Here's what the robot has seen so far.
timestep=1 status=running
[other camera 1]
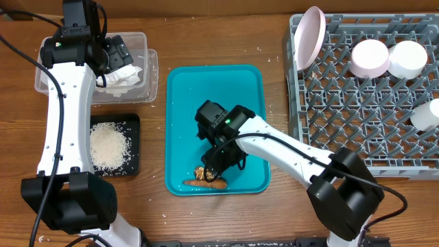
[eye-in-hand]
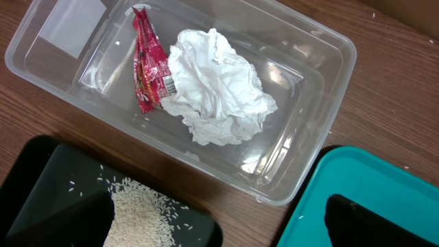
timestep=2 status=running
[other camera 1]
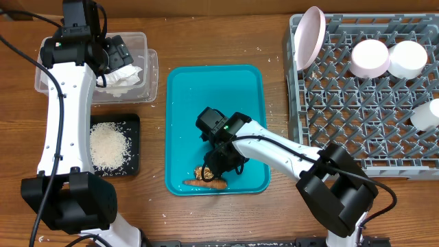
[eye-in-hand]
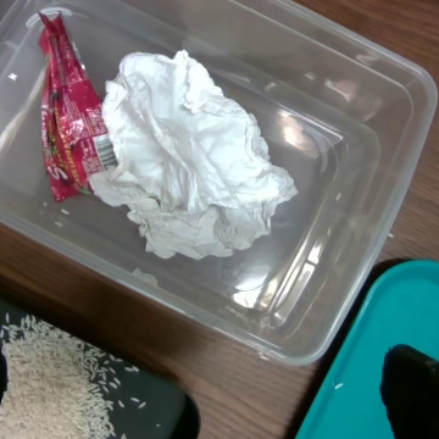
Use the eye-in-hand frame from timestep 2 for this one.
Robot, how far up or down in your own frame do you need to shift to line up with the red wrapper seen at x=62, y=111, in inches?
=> Up: 0.6 in.
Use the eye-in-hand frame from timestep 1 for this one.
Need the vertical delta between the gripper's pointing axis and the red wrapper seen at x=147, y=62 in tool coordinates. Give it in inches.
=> Up: 0.6 in.
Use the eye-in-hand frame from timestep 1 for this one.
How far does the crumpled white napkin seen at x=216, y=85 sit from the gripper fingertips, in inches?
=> Approximately 8.4 in.
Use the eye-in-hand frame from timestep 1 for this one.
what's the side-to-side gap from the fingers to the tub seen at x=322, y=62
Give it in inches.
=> Right: 5.4 in.
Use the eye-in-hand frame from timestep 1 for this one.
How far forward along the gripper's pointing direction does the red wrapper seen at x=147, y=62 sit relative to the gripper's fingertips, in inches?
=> Approximately 9.2 in.
